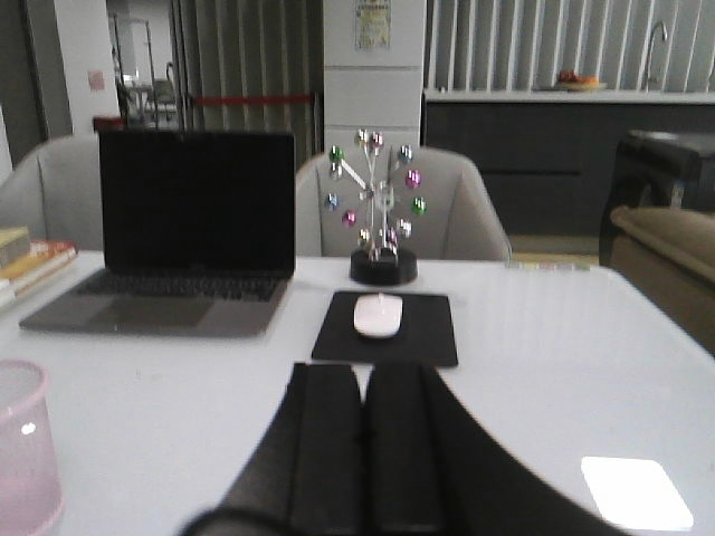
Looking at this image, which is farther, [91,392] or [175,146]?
[175,146]

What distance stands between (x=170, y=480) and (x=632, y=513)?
345 millimetres

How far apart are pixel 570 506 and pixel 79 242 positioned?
1.308m

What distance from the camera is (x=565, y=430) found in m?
0.492

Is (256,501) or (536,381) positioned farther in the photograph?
(536,381)

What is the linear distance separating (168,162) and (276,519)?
821 millimetres

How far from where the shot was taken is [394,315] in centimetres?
66.1

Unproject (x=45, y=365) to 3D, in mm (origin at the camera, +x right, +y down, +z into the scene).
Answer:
(-331, 118, 594)

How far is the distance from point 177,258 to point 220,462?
0.468m

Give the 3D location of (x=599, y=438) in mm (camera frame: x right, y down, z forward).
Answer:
(213, 159, 482)

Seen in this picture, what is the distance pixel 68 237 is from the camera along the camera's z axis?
1.211 meters

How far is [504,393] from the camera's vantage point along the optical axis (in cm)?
54.6

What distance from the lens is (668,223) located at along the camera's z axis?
1.434 meters

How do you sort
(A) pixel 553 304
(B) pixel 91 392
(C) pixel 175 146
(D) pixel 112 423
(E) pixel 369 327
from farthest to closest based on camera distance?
(C) pixel 175 146
(A) pixel 553 304
(E) pixel 369 327
(B) pixel 91 392
(D) pixel 112 423

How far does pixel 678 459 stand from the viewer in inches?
17.97

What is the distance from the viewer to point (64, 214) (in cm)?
120.7

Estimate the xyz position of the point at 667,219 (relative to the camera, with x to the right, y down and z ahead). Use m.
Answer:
(0.821, -0.094, 1.454)

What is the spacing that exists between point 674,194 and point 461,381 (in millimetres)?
1458

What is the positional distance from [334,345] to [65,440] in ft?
0.917

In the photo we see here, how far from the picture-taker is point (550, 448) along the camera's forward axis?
46.8 cm

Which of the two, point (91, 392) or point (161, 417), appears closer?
point (161, 417)

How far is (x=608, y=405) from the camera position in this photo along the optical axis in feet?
1.732

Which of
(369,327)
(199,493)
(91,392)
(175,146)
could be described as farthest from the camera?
(175,146)
